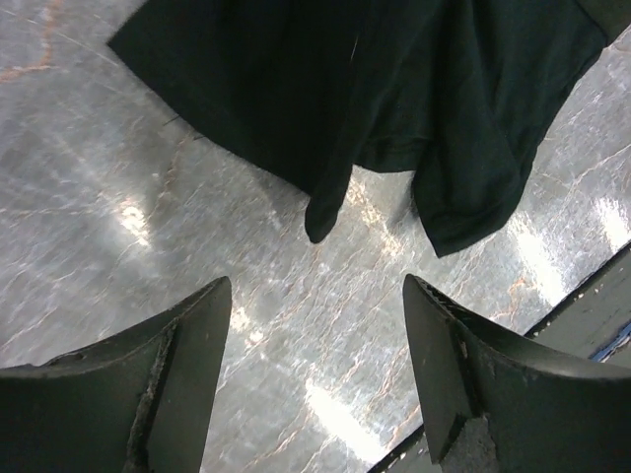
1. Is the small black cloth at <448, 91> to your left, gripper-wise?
no
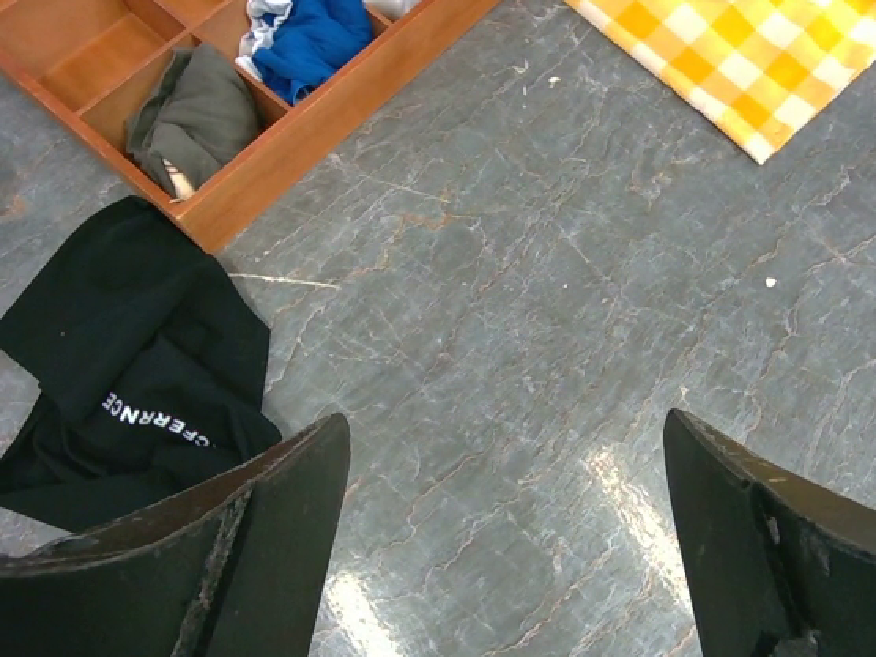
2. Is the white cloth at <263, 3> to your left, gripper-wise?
yes
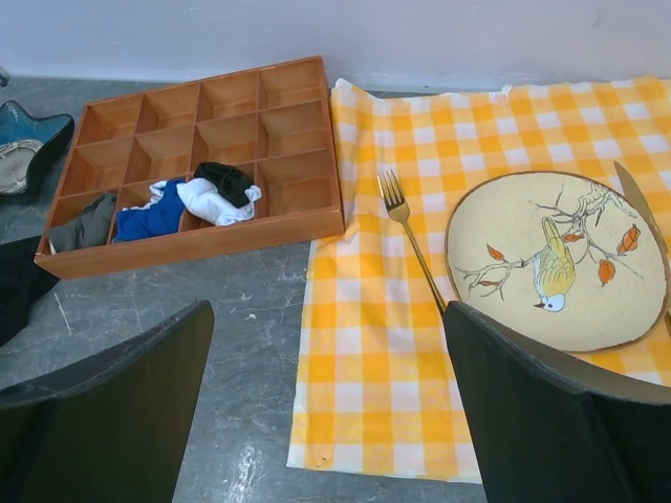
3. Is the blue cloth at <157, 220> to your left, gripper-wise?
yes
